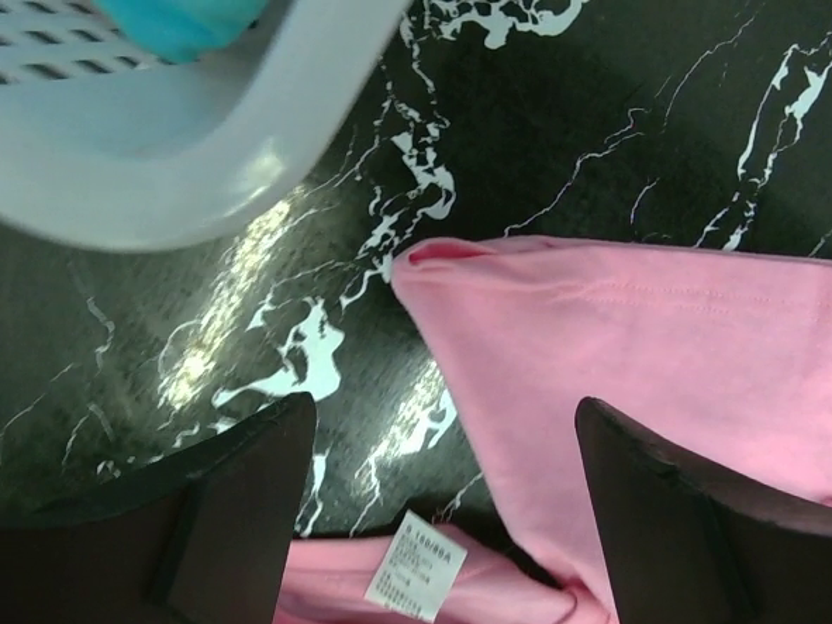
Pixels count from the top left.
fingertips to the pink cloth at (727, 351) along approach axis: 5.4 cm
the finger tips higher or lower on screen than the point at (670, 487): higher
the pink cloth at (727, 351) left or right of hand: right
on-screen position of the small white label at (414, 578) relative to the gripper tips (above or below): below
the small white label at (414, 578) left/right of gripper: left
